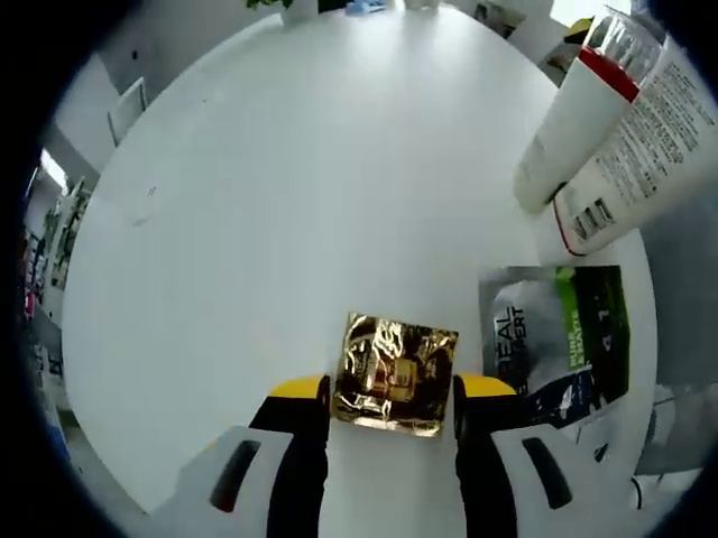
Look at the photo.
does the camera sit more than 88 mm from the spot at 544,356 Yes.
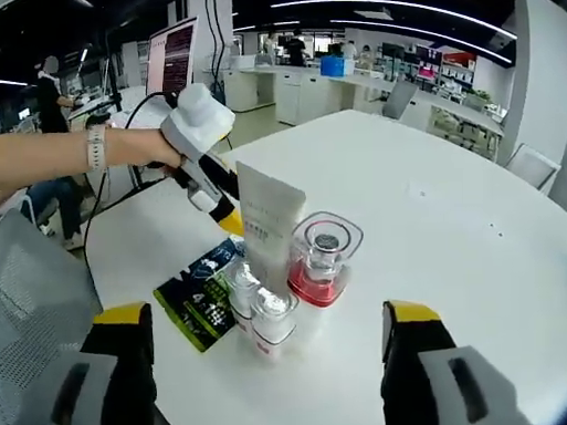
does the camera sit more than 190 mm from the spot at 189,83 Yes.
